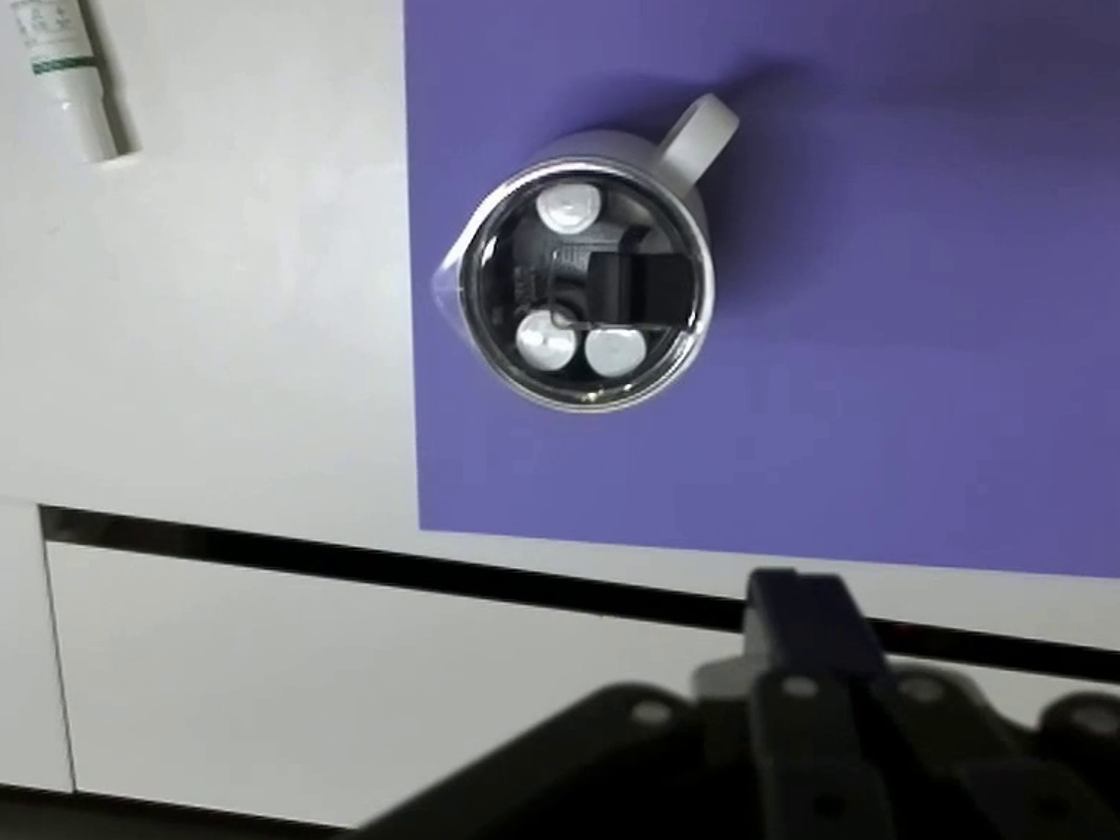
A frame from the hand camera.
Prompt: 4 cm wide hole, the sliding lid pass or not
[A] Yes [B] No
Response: B

